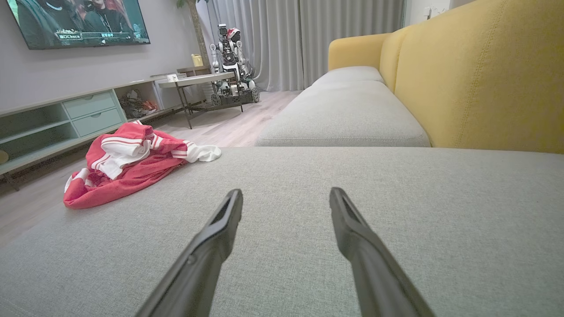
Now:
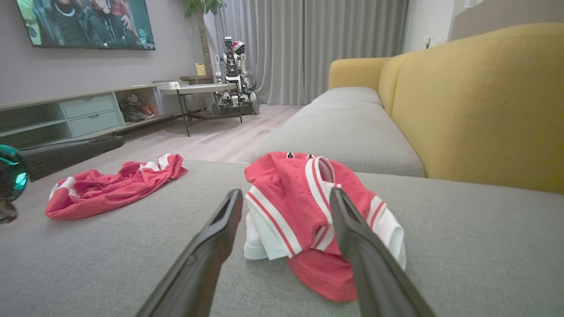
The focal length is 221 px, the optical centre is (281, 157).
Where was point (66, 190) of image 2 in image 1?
[81, 180]
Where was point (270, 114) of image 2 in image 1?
[271, 101]
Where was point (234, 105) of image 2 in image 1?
[234, 94]
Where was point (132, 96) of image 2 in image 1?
[131, 92]
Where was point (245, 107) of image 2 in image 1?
[244, 95]
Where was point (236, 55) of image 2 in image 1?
[232, 43]
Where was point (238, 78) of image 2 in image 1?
[235, 66]
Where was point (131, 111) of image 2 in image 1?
[132, 107]
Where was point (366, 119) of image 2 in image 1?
[369, 96]
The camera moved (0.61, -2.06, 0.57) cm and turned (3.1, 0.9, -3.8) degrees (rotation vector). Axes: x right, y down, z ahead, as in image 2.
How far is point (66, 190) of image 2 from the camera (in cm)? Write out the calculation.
Same point in image 1: (81, 180)
Lens distortion: too large to triangulate
Depth by eye ≈ 40.6 cm
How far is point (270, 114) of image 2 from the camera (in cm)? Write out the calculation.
Same point in image 1: (271, 101)
Lens distortion: small
With the camera's turn undone = (271, 101) rotated by (-3.1, -0.9, 3.8) degrees = (271, 113)
Parallax in x = 271 - 270 = 1 px, too small to triangulate
Depth by eye ≈ 303.0 cm
